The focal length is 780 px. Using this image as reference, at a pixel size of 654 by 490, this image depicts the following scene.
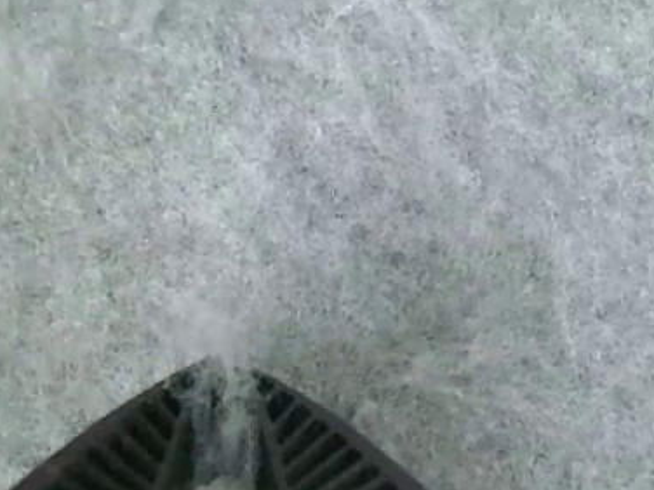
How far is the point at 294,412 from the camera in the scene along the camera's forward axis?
0.126 metres

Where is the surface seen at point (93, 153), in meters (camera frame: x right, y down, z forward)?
(-0.050, -0.019, 0.165)

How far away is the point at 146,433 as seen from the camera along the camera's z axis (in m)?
0.117

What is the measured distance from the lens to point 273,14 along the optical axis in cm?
19.2

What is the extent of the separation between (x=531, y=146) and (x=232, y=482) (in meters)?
0.120

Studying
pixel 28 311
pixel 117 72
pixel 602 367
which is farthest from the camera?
pixel 602 367

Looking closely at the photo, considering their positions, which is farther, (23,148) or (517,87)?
(517,87)

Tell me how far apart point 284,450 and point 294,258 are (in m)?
0.065

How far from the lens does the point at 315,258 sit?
178 millimetres

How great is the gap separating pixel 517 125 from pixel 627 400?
0.076 metres

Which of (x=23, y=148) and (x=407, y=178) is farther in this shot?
(x=407, y=178)

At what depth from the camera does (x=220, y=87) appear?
181mm

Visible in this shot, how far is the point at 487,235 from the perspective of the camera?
0.652 ft

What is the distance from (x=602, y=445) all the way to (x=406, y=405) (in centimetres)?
5.4

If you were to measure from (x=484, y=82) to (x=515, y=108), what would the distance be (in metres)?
0.011

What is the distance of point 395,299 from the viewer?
0.183 m

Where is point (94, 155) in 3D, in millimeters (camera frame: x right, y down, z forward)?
(-49, -19, 165)

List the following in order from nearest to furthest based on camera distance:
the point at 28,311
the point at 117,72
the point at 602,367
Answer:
the point at 28,311 → the point at 117,72 → the point at 602,367

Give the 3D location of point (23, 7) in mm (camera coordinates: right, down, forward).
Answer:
(-66, -51, 168)

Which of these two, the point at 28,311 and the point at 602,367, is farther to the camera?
the point at 602,367

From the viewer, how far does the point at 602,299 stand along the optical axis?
0.678ft

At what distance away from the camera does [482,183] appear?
20.3 centimetres
